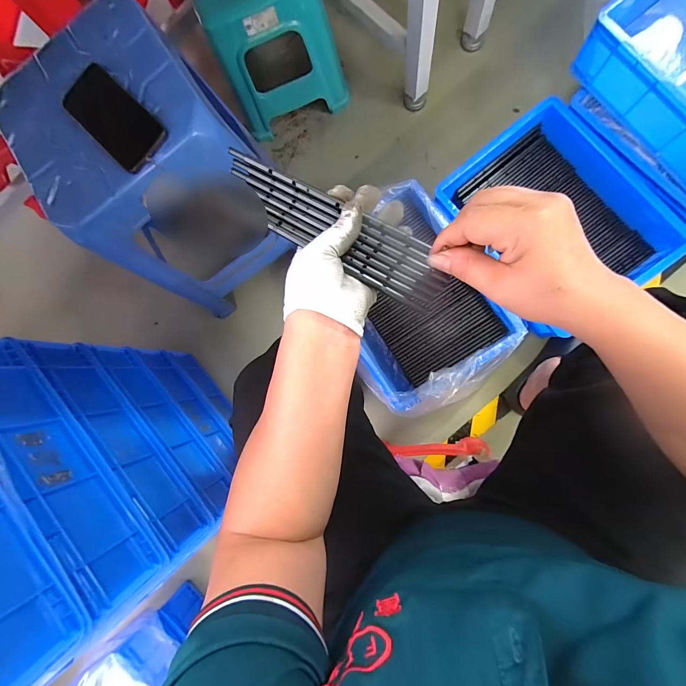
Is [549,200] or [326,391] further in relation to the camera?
[326,391]

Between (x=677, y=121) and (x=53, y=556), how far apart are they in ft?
3.586

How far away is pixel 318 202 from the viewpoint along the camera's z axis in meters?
0.293

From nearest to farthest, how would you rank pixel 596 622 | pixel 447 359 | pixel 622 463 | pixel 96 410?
1. pixel 596 622
2. pixel 622 463
3. pixel 96 410
4. pixel 447 359

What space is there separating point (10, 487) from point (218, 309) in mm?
522

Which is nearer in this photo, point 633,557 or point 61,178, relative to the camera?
point 633,557

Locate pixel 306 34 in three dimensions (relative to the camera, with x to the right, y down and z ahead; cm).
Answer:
(-7.7, -64.6, 67.4)

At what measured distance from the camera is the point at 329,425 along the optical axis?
27.3cm

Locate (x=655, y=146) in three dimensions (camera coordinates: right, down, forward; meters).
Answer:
(0.600, -0.376, 0.617)

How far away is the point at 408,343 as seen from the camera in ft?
2.348

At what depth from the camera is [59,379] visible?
1.555 ft

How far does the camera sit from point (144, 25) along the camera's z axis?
17.32 inches

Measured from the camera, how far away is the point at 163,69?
0.433m

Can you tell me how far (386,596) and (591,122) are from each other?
917mm

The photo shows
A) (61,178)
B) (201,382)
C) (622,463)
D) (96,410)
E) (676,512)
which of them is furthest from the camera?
(201,382)

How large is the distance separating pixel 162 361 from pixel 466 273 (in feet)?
2.311

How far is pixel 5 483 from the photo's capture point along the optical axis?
32.9 cm

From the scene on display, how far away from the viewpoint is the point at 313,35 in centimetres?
67.9

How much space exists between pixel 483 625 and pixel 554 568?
0.082 m

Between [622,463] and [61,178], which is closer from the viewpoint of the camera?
[622,463]

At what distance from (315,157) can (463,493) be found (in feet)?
2.769

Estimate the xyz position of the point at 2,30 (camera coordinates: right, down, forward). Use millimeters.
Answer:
(-841, -771, 795)

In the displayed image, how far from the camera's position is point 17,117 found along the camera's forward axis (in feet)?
1.503
